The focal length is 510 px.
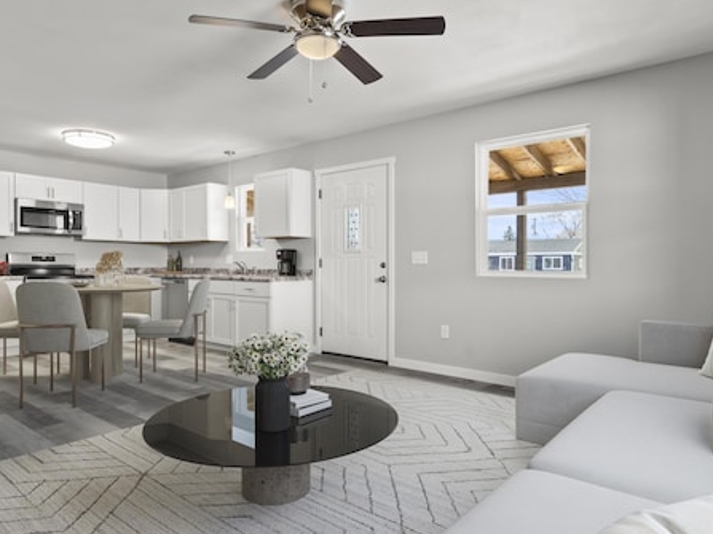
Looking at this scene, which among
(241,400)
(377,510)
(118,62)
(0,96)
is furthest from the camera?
(0,96)

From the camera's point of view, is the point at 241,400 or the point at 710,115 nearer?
the point at 241,400

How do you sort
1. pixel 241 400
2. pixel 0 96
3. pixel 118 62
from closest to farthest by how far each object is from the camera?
pixel 241 400 → pixel 118 62 → pixel 0 96

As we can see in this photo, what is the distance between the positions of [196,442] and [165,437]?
14 centimetres

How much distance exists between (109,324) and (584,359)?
379 cm

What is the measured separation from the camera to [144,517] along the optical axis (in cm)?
204

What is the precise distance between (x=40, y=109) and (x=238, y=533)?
163 inches

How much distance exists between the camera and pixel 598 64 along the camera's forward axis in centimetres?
362

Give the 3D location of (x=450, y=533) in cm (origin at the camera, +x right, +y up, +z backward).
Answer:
(22, -64, -122)

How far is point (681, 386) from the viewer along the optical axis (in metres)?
2.63

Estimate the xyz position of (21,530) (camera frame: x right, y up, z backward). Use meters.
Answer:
(-1.32, -1.04, -1.90)

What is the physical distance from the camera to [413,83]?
3922 millimetres

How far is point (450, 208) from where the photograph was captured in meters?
4.66

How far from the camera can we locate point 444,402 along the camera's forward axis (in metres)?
3.79

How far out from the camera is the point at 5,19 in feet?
9.05

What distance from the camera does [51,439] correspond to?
9.44ft

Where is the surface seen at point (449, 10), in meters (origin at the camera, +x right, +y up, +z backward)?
(0.50, 1.41, -2.83)

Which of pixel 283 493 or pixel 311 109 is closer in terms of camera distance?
pixel 283 493

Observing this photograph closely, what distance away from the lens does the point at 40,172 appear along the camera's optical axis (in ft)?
20.7

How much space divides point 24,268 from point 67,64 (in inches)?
134

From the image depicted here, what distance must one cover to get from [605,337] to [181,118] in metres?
4.12

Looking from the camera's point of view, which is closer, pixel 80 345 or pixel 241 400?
pixel 241 400

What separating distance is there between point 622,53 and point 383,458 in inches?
118
